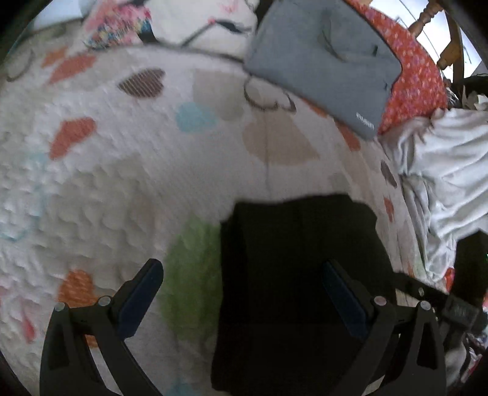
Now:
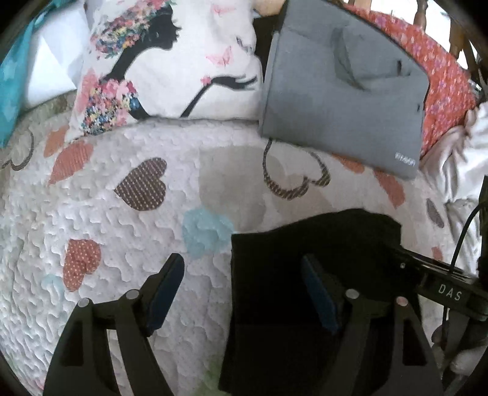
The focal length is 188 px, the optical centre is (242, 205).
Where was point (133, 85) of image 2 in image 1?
[149, 11]
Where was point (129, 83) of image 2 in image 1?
[146, 9]
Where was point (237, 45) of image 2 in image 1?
[243, 2]
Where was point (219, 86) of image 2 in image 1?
[221, 27]
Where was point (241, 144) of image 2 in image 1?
[227, 72]
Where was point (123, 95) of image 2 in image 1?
[138, 18]
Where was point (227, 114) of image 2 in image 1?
[221, 50]
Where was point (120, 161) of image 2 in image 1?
[122, 67]
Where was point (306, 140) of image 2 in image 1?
[281, 82]
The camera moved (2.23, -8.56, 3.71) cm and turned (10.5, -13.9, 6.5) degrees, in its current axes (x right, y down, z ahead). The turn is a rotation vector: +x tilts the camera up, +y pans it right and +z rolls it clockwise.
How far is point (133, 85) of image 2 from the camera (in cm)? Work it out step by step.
Match in image 1: (149, 11)
Lens distortion: too large to triangulate
Depth ≈ 19.6 cm
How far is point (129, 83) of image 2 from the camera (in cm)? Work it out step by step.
Match in image 1: (146, 9)
Lens distortion: too large to triangulate
Depth ≈ 19.3 cm
